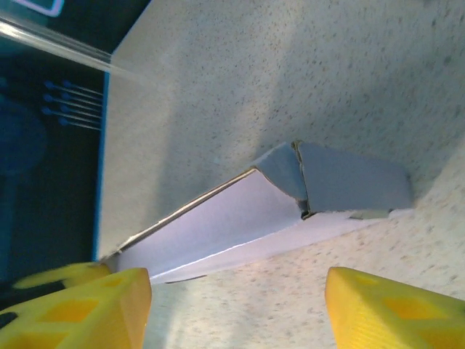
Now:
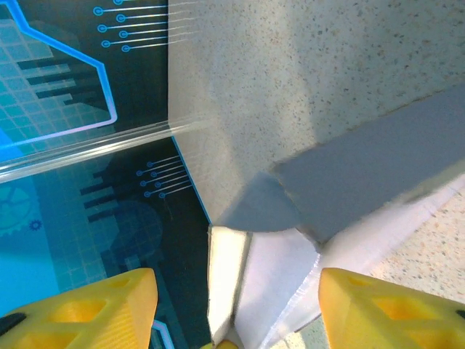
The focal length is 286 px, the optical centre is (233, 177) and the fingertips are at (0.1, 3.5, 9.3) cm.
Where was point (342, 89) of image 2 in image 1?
[306, 112]
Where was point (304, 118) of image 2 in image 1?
[262, 120]
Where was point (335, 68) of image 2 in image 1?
[310, 94]
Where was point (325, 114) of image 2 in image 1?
[282, 124]
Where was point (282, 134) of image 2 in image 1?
[234, 123]
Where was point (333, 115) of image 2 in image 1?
[288, 129]
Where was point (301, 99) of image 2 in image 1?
[268, 103]
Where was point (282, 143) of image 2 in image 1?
[229, 131]
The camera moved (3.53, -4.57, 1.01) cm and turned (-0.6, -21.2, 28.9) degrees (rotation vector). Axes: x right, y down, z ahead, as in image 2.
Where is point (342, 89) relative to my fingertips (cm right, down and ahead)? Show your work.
In image 1: (306, 112)
Lens distortion: small
Corrected for the turn = (306, 112) rotated by (0.6, 21.2, -28.9) degrees = (380, 38)
Disparity in y = 38 - 89 = -51 px
Pixels from centre = 38 - 177 = -139 px
Depth = (focal length * move down - pixels from centre * move ahead) / disparity = (286 * (-4.57) - (-139) * 1.01) / (-51) = (-1307.02 - (-140.39)) / (-51) = -1166.63 / (-51) = 22.9 cm
Right of the camera = (x - centre x) * depth / focal length = (342 - 233) * 22.9 / 286 = 8.7 cm
Down from the camera = (y - centre y) * depth / focal length = (89 - 177) * 22.9 / 286 = -7.0 cm
Offset = (right, down, depth) - fingertips = (8.7, -7.0, 22.9) - (0.1, 3.5, 9.3) = (8.6, -10.5, 13.6) cm
Would the fingertips close on that exact spot? no
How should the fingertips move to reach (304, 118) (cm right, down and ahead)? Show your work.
In image 1: (262, 120)
Lens distortion: small
Corrected for the turn = (262, 120) rotated by (0.6, 21.2, -28.9) degrees = (337, 76)
Disparity in y = 76 - 118 = -42 px
Pixels from centre = 76 - 177 = -101 px
Depth = (focal length * move down - pixels from centre * move ahead) / disparity = (286 * (-4.57) - (-101) * 1.01) / (-42) = (-1307.02 - (-102.01)) / (-42) = -1205.01 / (-42) = 28.7 cm
Right of the camera = (x - centre x) * depth / focal length = (304 - 233) * 28.7 / 286 = 7.1 cm
Down from the camera = (y - centre y) * depth / focal length = (118 - 177) * 28.7 / 286 = -5.9 cm
Offset = (right, down, depth) - fingertips = (7.1, -5.9, 28.7) - (0.1, 3.5, 9.3) = (7.0, -9.4, 19.4) cm
Would the fingertips close on that exact spot? no
